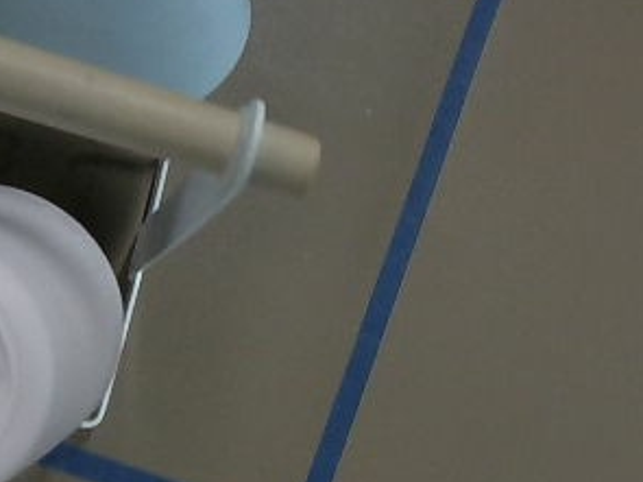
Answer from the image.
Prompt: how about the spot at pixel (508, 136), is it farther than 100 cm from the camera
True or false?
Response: False.

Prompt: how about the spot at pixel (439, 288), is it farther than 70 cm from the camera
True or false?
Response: False.

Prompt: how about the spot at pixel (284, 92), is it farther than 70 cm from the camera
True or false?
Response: False.

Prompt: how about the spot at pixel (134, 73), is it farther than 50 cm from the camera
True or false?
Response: False.

